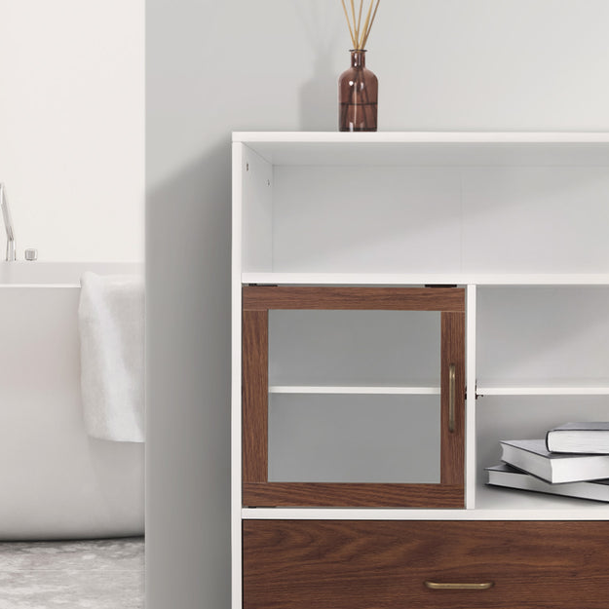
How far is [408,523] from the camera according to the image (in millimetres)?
1588

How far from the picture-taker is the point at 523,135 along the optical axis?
158 cm

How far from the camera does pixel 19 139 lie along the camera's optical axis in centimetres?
353

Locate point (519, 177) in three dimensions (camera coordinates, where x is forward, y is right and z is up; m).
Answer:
(1.86, 0.39, 0.23)

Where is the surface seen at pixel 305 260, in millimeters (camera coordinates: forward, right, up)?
(1890, 2, 81)

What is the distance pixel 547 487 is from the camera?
5.51ft

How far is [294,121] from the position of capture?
1.87 meters

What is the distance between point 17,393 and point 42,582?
456 millimetres

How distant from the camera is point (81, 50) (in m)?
3.53

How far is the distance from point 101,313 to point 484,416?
3.18ft

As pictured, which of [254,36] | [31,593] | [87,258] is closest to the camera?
[254,36]

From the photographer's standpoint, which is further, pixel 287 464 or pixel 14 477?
pixel 14 477

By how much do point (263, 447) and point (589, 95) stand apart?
2.88 ft

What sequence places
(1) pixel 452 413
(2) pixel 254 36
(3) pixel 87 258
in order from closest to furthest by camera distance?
(1) pixel 452 413 → (2) pixel 254 36 → (3) pixel 87 258

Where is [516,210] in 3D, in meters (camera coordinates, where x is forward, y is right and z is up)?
(1.87, 0.38, 0.17)

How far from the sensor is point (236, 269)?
1.56 metres

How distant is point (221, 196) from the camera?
1.88 m

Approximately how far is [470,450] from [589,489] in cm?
22

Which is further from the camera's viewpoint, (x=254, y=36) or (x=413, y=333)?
(x=254, y=36)

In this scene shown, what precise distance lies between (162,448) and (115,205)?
179 centimetres

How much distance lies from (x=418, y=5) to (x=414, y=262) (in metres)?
0.47

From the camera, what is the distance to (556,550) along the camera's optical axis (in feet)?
5.20
